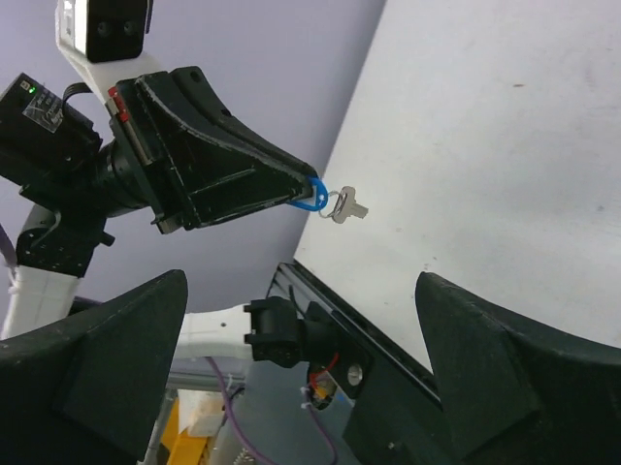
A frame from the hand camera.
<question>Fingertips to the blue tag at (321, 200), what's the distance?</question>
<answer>3.6 inches.</answer>
